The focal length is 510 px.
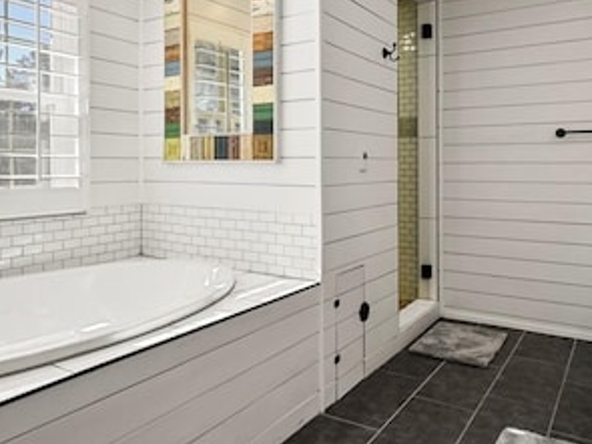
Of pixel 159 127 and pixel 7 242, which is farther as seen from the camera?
pixel 159 127

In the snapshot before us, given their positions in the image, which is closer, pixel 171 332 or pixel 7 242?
pixel 171 332

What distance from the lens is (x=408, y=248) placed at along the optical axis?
4151 millimetres

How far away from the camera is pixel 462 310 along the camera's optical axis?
4021 mm

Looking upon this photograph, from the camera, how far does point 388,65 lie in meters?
3.11

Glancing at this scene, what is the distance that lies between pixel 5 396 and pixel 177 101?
1952 mm

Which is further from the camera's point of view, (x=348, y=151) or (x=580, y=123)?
(x=580, y=123)

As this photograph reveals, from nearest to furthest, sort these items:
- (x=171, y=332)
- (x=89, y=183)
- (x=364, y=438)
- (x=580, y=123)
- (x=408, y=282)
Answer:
(x=171, y=332) < (x=364, y=438) < (x=89, y=183) < (x=580, y=123) < (x=408, y=282)

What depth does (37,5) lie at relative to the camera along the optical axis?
2.50 m

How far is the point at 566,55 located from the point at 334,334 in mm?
2469

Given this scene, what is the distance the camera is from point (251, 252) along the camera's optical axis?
2.76 meters

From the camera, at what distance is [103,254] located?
9.86 ft

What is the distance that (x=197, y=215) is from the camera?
2974mm

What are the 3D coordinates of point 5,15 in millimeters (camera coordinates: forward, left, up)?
(2370, 1393, 998)

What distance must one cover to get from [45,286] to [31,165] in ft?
2.01

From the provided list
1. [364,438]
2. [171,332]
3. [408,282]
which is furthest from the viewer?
[408,282]

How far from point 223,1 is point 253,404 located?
2034 mm

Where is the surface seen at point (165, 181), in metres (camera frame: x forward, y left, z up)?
(3.10, 0.79, 0.26)

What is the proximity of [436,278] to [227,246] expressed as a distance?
1.91 meters

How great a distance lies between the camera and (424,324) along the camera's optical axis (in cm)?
376

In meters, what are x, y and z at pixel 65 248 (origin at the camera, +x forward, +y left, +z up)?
(2.80, 1.24, -0.12)

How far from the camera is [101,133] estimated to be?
2.92 meters

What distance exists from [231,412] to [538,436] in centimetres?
136
